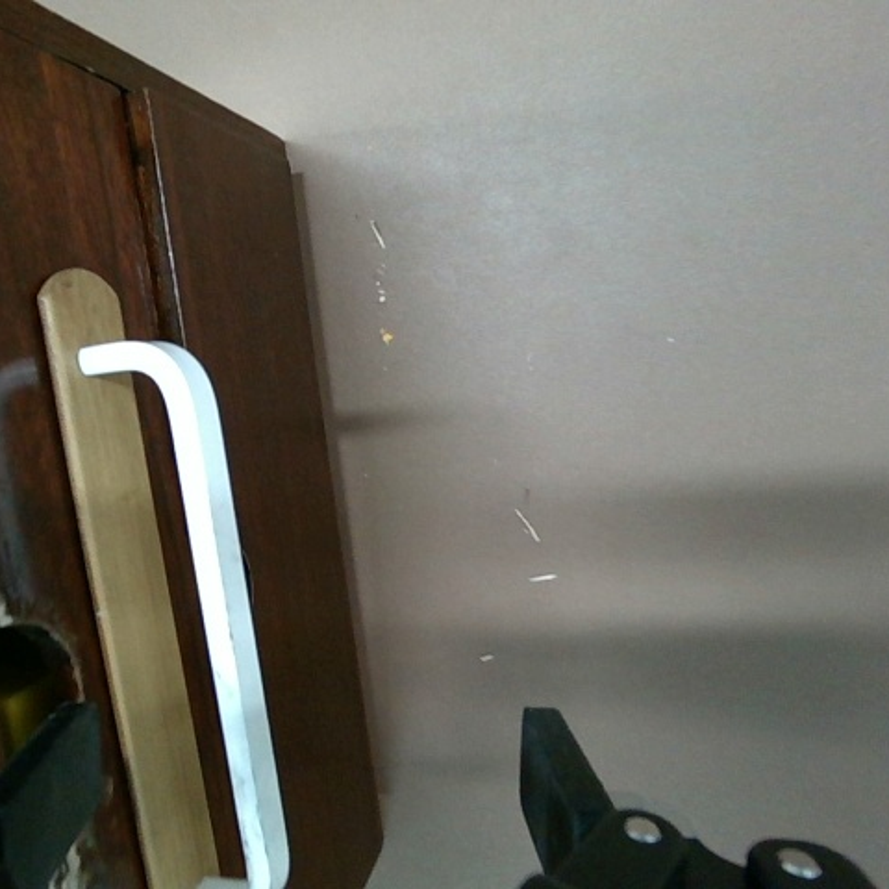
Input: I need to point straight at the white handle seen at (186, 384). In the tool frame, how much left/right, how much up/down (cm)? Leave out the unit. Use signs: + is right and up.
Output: (-3.2, 7.8)
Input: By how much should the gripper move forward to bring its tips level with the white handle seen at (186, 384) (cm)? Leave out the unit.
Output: 2.0
